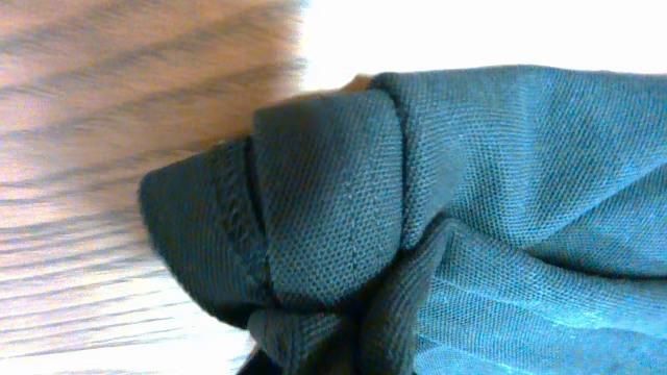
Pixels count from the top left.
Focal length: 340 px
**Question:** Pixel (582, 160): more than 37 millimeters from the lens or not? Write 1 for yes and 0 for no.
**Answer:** 1

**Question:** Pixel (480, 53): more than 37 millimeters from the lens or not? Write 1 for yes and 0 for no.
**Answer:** 1

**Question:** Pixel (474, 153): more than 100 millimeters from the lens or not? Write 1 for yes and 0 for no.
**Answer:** 0

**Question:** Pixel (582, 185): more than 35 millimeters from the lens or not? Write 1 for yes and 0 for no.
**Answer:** 1

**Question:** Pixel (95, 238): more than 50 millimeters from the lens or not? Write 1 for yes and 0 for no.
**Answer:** 1

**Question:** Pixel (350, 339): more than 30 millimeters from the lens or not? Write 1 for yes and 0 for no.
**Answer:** 1

